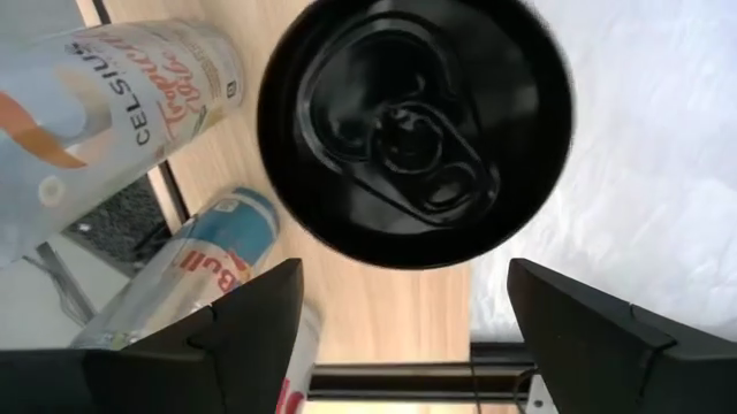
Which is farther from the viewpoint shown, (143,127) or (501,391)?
(501,391)

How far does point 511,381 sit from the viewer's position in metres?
0.334

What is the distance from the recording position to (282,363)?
0.089m

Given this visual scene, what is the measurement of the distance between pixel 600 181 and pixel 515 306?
0.206 m

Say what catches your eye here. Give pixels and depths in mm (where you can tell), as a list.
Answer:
- black-topped can [415, 128]
- Red Bull can [197, 276]: 179 mm

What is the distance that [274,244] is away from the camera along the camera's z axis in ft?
0.844

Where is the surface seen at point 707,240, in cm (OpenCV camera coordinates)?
(25.1, 2.2, 27.6)

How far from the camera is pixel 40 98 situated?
0.328 ft

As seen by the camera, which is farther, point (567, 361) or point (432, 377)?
point (432, 377)

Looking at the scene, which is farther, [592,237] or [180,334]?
[592,237]

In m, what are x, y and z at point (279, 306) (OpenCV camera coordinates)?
(-0.021, 0.022, 0.085)

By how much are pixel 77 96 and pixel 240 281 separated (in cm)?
11.6

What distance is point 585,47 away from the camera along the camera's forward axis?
22.4cm

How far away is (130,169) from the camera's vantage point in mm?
132

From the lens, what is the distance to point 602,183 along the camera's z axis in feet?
0.862

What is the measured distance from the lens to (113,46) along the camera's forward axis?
130 mm

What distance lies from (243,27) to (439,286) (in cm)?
19.9

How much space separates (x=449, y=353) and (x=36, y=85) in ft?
0.925
